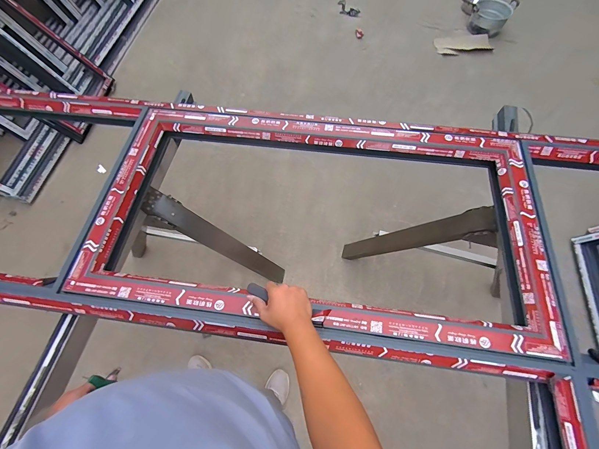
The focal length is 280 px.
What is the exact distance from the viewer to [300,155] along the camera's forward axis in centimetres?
176.2

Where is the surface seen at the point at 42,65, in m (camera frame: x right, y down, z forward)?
(-1.815, -1.122, 1.973)

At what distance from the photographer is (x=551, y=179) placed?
2.100m

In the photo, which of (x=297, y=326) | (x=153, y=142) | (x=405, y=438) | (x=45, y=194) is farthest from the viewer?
(x=45, y=194)

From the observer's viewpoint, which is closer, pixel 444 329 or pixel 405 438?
pixel 444 329

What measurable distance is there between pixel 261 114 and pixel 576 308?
1814mm

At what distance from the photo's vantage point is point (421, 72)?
2117mm

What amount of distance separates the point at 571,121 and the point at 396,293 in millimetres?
1658

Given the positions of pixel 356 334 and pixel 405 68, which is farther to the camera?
pixel 405 68

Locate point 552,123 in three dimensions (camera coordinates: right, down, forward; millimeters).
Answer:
(1648, -660, 1820)

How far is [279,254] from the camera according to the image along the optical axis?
1.619 metres

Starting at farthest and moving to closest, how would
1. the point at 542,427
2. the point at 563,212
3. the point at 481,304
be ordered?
the point at 563,212
the point at 481,304
the point at 542,427

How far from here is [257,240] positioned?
163.4cm

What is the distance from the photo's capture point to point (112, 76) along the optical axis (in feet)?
7.100

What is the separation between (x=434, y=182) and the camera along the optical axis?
73.05 inches

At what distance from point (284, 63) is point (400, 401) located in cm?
233.3

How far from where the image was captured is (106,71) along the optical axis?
2159mm

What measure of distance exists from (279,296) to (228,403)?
0.224 meters

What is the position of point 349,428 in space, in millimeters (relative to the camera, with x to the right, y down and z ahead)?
(64, 262, 359)

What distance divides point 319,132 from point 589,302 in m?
1.671

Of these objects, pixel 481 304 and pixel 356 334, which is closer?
pixel 356 334

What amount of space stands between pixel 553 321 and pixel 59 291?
1.162m

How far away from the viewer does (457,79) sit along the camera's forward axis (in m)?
2.048
